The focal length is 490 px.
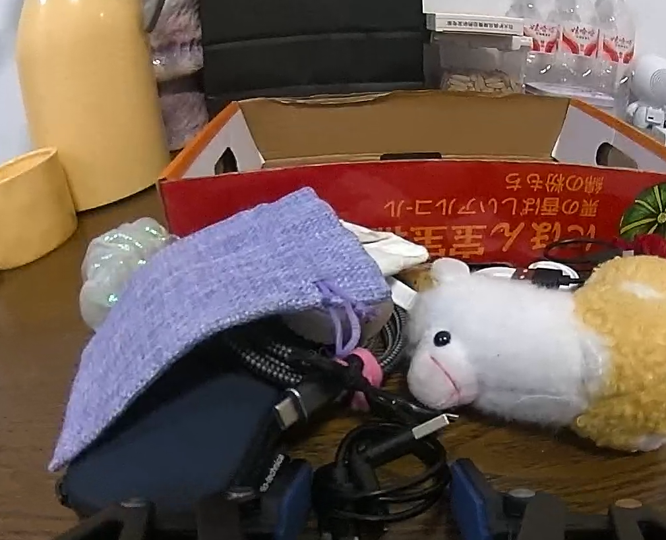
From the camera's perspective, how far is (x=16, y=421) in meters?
0.203

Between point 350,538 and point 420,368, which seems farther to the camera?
point 420,368

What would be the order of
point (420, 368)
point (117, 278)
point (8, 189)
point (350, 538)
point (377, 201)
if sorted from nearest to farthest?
1. point (350, 538)
2. point (420, 368)
3. point (117, 278)
4. point (377, 201)
5. point (8, 189)

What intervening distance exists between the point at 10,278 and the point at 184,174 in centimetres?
19.7

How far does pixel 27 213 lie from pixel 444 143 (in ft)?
1.248

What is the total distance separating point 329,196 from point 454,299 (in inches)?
3.79

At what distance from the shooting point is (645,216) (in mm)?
251

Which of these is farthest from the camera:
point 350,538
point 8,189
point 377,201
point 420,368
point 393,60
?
point 393,60

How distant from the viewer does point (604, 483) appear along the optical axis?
0.149 meters

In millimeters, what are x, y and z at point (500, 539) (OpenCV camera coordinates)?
(35, 57, 89)

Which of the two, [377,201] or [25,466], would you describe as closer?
[25,466]

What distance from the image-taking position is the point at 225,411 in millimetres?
158

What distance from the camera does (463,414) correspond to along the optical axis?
18.5cm

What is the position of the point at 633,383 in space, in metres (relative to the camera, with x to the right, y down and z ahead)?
(0.098, 0.034, 0.135)

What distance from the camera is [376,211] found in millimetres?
253

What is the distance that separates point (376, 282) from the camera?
0.559 ft

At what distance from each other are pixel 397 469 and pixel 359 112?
36.2 cm

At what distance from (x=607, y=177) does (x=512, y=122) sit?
0.228 metres

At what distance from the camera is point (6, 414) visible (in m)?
0.207

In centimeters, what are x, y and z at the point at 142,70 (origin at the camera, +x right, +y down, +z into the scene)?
(-18.7, -20.1, 42.7)

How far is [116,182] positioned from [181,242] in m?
0.270

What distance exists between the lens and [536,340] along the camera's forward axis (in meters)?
0.155
